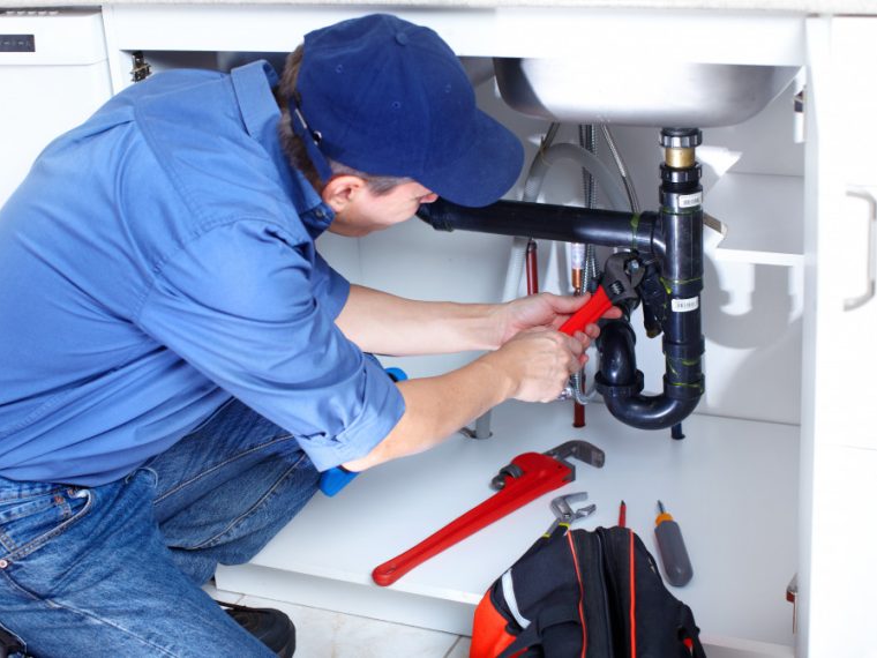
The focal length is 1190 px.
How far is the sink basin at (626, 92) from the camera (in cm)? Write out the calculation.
Opposite edges: (496, 84), (779, 94)
Real size across the view ≈ 30.3 cm
Size in pixels = √((779 − 496)² + (94 − 84)²) = 283 px
Distance = focal length × real size / size in pixels = 1190 × 30.3 / 283 = 127.4 cm
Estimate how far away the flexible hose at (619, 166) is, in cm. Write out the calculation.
Opposite edges: (604, 123), (636, 212)
Real size across the view ≈ 12.9 cm
Size in pixels = √((636 − 604)² + (212 − 123)²) = 95 px
Distance = focal length × real size / size in pixels = 1190 × 12.9 / 95 = 161.6 cm
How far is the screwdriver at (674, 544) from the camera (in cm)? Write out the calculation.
Opposite edges: (659, 500), (682, 588)
Real size across the view ≈ 11.5 cm
Size in pixels = √((682 − 659)² + (588 − 500)²) = 91 px
Distance = focal length × real size / size in pixels = 1190 × 11.5 / 91 = 150.4 cm
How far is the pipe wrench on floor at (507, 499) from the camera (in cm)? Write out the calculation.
Opposite edges: (371, 574), (598, 446)
Real size across the view ≈ 36.8 cm
Size in pixels = √((598 − 371)² + (574 − 446)²) = 261 px
Distance = focal length × real size / size in pixels = 1190 × 36.8 / 261 = 167.8 cm
